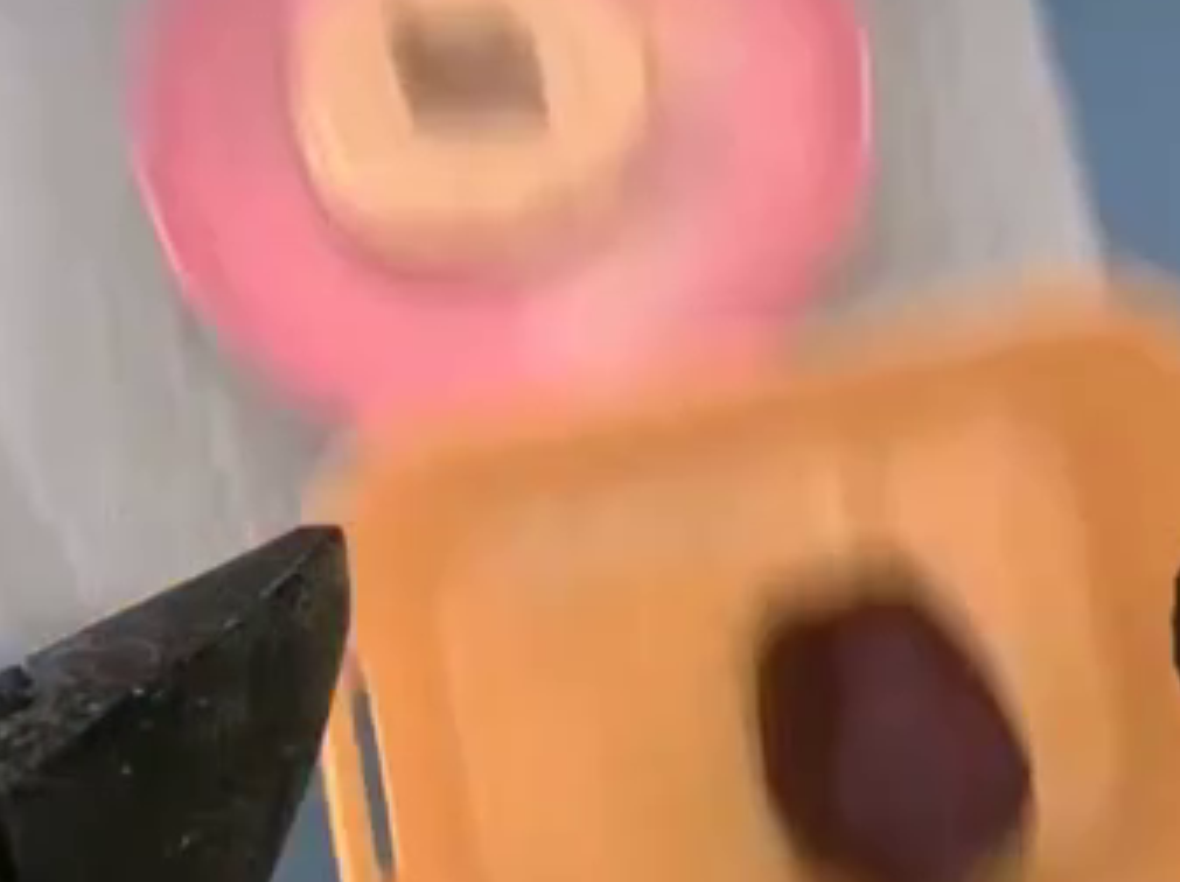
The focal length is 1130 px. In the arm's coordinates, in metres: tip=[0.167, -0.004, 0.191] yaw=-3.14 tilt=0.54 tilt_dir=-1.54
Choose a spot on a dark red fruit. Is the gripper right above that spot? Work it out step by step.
Dark red fruit: at (898, 771)
Going straight down, the gripper lands at: (694, 578)
Error right in the picture ≈ 0.045 m
Error up in the picture ≈ -0.043 m
Picture right, in the arm's axes = (cos(yaw), sin(yaw)) = (cos(-3.14), sin(-3.14)) = (-1.000, -0.002)
Picture up, in the arm's axes = (-sin(yaw), cos(yaw)) = (0.002, -1.000)
Move = error right · picture right + error up · picture up = 0.045 · (-1.000, -0.002) + (-0.043) · (0.002, -1.000) = (-0.045, 0.043) m
Goal = tip + move = (0.167, -0.004) + (-0.045, 0.043) = (0.122, 0.039) m
Length of the move = √((-0.045)² + 0.043²) = 0.062 m
Lined up (within 0.02 m)? 0.062 ≥ 0.02, so no
